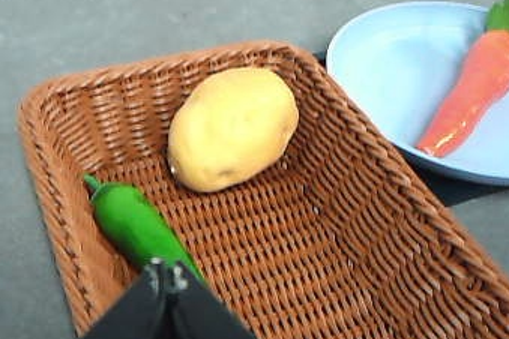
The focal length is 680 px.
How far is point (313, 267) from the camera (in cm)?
38.2
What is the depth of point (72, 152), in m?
0.420
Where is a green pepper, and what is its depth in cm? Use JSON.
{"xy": [134, 224], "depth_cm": 36.3}
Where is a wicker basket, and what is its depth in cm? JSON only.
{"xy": [397, 282], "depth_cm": 35.9}
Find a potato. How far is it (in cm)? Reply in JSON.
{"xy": [231, 128], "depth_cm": 38.4}
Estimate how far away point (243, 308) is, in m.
0.361
